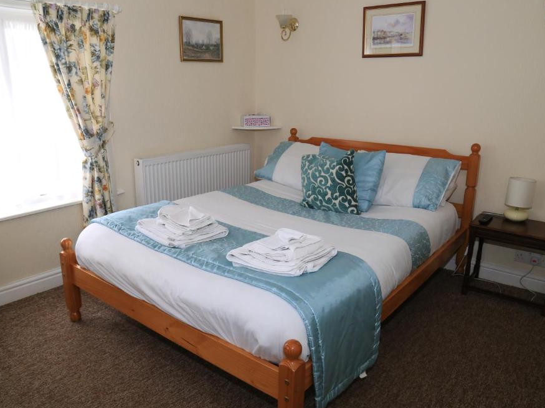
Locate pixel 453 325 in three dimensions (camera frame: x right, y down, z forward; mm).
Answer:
(1107, 744, 2809)

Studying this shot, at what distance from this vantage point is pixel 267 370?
1.79 meters

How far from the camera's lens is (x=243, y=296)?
6.21 ft

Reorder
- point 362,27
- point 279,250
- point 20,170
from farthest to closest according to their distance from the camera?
1. point 362,27
2. point 20,170
3. point 279,250

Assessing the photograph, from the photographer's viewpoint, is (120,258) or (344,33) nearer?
(120,258)

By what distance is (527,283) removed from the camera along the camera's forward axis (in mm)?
3281

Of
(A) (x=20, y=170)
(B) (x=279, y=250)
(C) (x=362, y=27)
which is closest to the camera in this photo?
(B) (x=279, y=250)

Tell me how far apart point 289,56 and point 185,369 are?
2.93 m

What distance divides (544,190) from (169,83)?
2895mm

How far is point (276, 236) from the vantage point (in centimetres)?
227

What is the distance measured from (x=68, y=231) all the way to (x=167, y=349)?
1.35m

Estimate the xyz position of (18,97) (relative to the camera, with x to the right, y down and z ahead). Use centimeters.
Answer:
(-165, -70, 295)

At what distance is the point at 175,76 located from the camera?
3.77 metres

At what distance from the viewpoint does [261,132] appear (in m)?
4.57

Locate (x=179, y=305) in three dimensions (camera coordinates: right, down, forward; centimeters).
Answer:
(-42, 46, 206)

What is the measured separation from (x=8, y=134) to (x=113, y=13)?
109 centimetres

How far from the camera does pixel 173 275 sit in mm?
2131

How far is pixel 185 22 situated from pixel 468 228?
2.75m

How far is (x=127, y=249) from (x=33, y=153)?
4.09 ft

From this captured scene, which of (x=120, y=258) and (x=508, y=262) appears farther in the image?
(x=508, y=262)

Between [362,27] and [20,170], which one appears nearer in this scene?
[20,170]

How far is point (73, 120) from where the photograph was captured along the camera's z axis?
3099mm

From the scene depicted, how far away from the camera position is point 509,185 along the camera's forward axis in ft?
9.98
